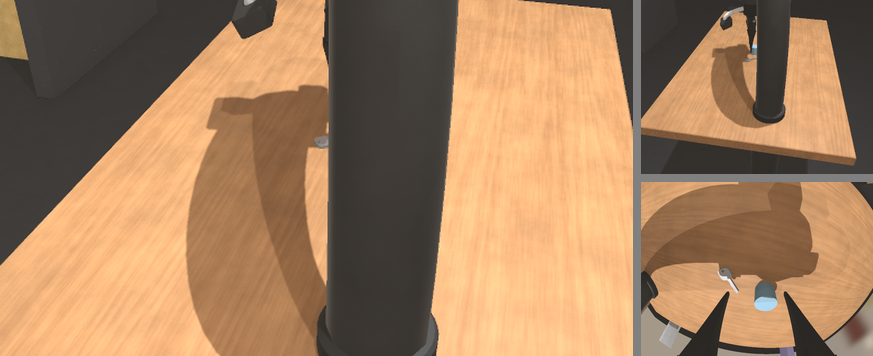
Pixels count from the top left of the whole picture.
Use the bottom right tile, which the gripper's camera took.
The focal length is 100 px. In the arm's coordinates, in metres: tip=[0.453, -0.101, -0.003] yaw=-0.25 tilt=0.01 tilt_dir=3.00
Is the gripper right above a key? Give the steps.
Key: at (727, 277)
Spot straight below the gripper: (757, 280)
Gap right in the picture ≈ -0.042 m
Gap up in the picture ≈ 0.009 m
Picture right, in the arm's axes = (cos(yaw), sin(yaw)) = (cos(-0.25), sin(-0.25)) = (0.969, -0.247)
Picture up, in the arm's axes = (-sin(yaw), cos(yaw)) = (0.247, 0.969)
Move = gap right × picture right + gap up × picture up = -0.042 × (0.969, -0.247) + 0.009 × (0.247, 0.969) = (-0.038, 0.019) m
Target = tip + move = (0.453, -0.101) + (-0.038, 0.019) = (0.415, -0.082) m
Length of the move = √((-0.038)² + 0.019²) = 0.042 m
Lined up (within 0.02 m)? 0.042 ≥ 0.02, so no
